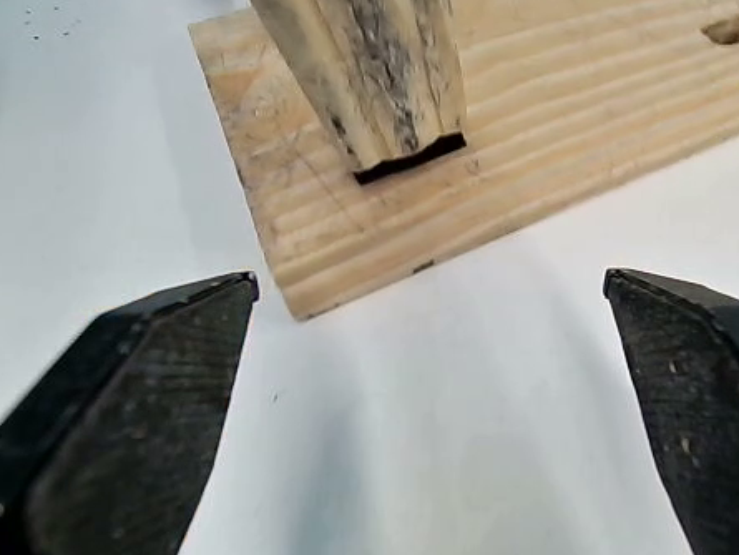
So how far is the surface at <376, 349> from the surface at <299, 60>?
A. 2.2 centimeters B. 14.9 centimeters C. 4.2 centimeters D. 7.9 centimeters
D
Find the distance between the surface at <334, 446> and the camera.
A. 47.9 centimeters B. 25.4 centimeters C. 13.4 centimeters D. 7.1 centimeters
C
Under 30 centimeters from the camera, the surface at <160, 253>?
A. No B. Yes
B
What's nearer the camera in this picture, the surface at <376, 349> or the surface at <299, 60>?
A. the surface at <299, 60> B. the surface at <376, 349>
A
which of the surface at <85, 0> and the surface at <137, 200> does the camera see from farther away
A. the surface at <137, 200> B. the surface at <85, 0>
B
